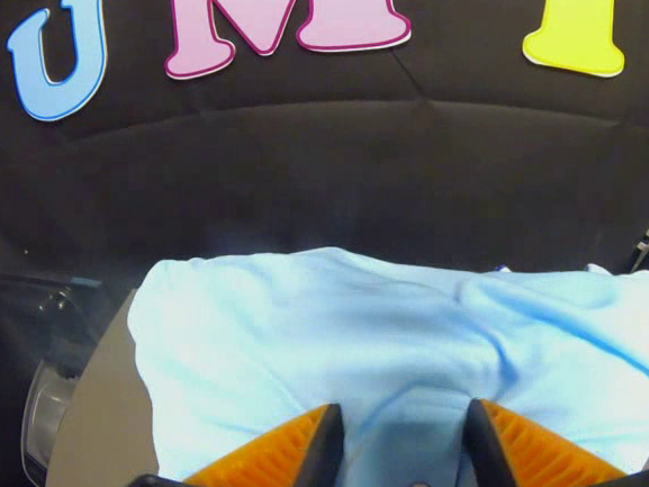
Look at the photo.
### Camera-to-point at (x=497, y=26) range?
About 35.1 centimetres

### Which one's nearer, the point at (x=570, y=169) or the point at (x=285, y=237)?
The point at (x=570, y=169)

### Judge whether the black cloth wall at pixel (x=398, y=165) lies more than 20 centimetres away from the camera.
Yes

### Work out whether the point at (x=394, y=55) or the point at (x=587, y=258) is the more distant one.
The point at (x=587, y=258)

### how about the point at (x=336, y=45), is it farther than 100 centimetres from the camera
No

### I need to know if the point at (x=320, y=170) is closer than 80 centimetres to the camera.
Yes

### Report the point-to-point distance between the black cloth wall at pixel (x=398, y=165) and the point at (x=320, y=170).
About 11.8 centimetres

